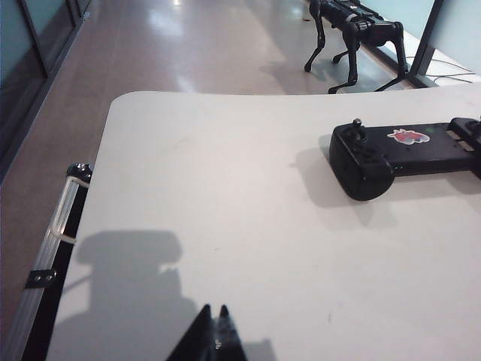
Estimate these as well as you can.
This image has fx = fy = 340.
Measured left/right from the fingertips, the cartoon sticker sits 205 millimetres right.
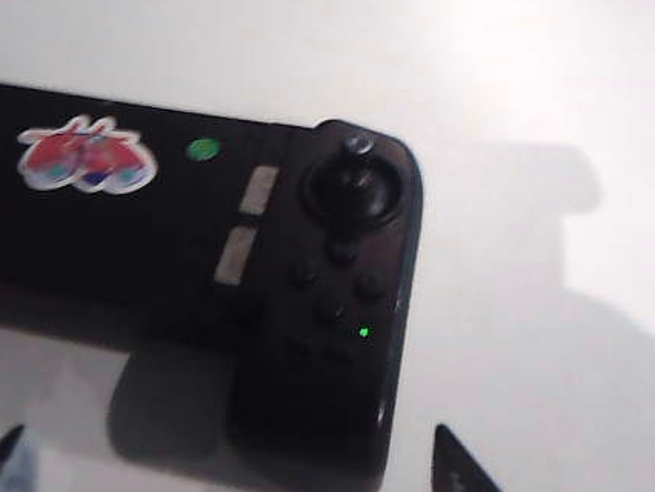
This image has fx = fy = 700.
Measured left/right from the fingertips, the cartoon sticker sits 59 millimetres left.
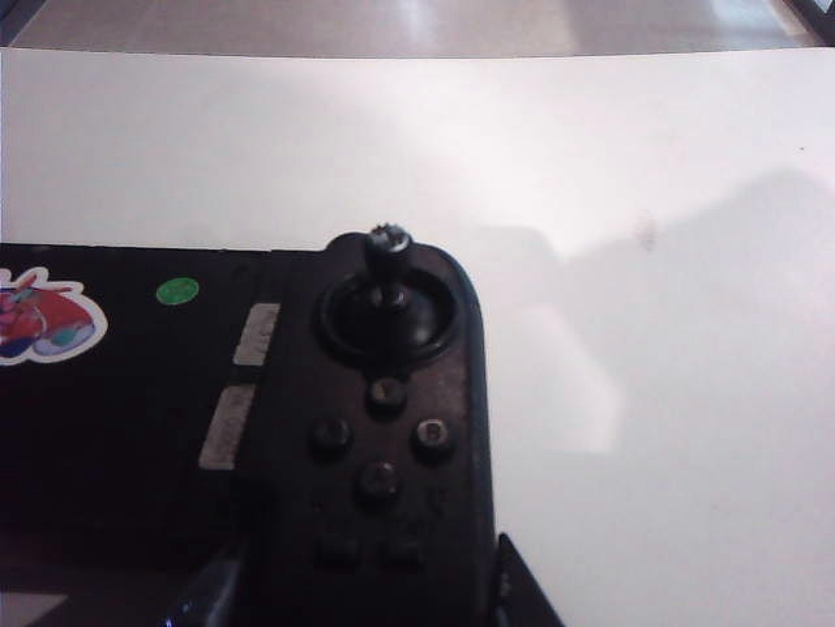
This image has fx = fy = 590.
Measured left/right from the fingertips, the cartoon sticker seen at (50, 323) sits 81 millimetres left.
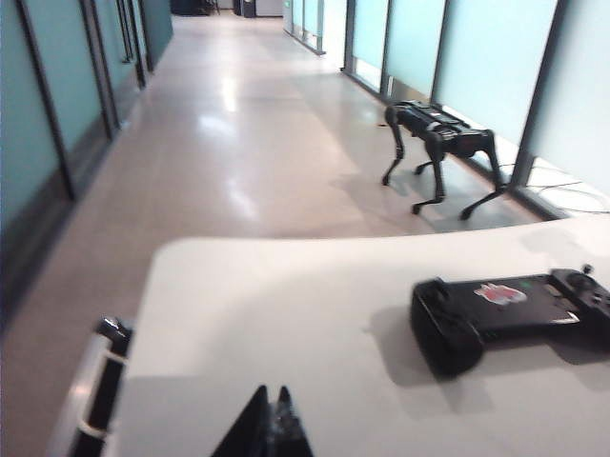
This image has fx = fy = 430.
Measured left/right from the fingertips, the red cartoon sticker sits 204 millimetres right.
